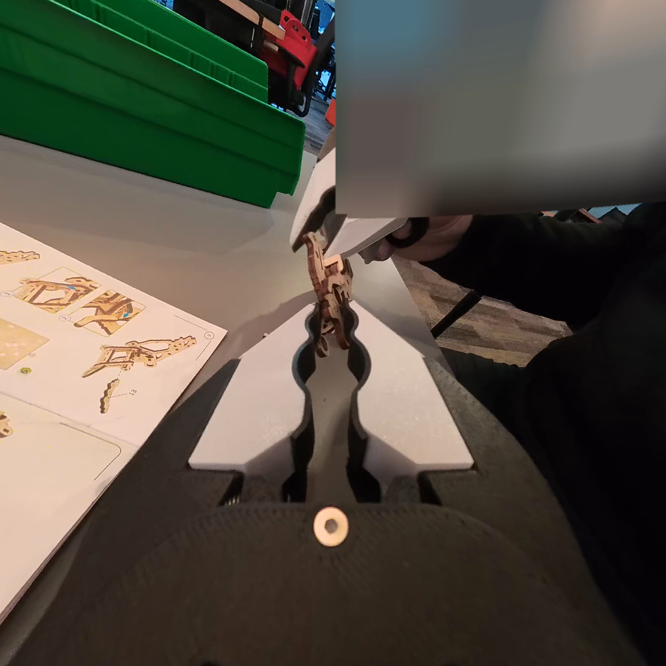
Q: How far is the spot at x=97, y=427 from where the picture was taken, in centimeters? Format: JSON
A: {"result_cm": 13.3}
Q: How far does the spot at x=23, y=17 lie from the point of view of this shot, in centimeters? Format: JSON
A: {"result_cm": 17.9}
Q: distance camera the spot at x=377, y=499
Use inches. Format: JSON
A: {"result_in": 6.8}
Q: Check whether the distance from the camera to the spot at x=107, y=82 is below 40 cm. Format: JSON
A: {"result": true}
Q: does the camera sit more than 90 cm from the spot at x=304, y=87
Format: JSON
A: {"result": true}
